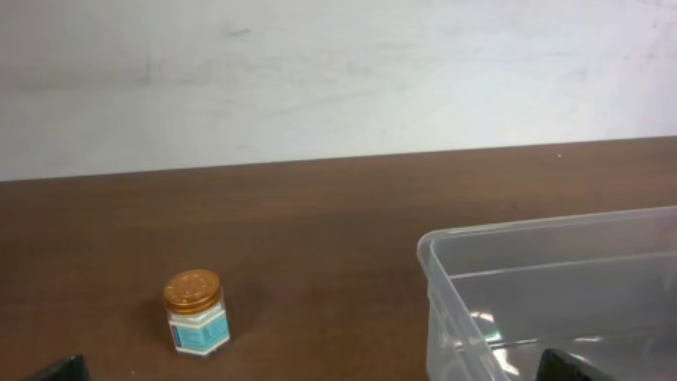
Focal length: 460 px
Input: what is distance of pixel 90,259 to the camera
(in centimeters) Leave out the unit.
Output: 42.3
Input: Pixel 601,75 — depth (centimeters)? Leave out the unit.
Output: 63.7
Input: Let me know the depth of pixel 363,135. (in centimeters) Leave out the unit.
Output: 62.8
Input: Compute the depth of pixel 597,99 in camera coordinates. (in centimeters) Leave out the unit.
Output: 65.1
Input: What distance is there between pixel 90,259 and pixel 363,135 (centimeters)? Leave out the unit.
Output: 36.7
